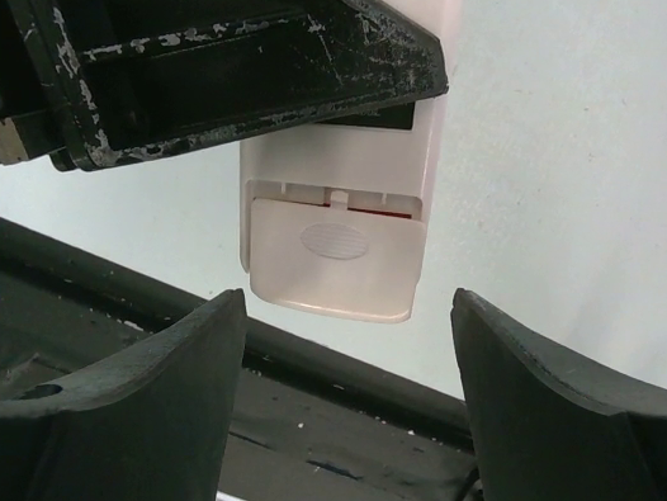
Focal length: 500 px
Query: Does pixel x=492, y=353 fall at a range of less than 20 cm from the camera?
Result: Yes.
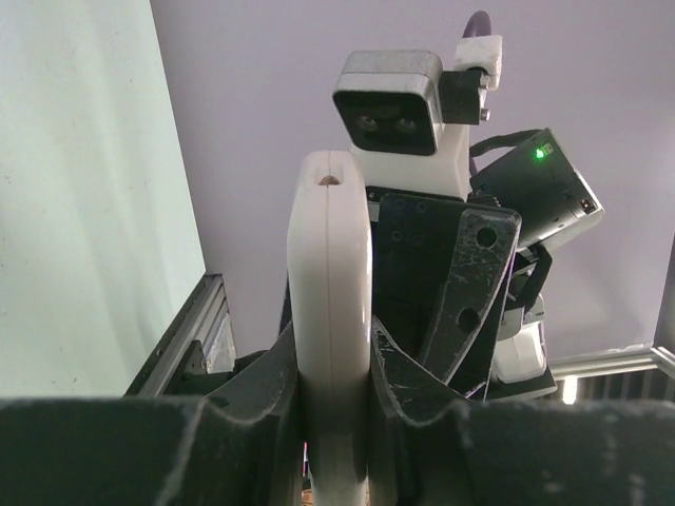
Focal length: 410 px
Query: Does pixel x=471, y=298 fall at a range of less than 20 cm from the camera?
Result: Yes.
